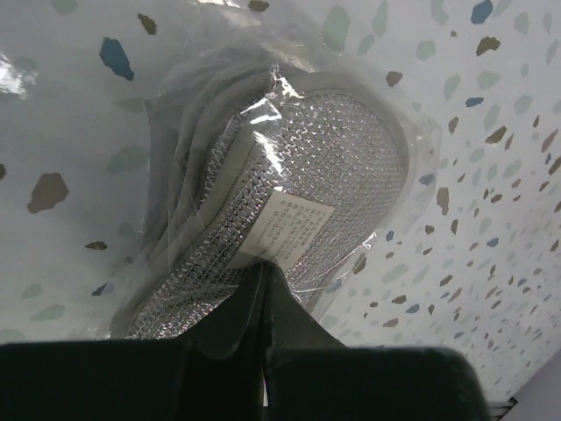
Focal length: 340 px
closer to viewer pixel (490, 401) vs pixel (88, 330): pixel (88, 330)
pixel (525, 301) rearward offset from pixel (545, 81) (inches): 8.5
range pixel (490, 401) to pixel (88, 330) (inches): 29.8
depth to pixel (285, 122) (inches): 4.4
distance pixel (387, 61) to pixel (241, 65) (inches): 3.2
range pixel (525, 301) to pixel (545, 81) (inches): 13.2
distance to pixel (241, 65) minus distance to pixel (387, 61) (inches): -1.4
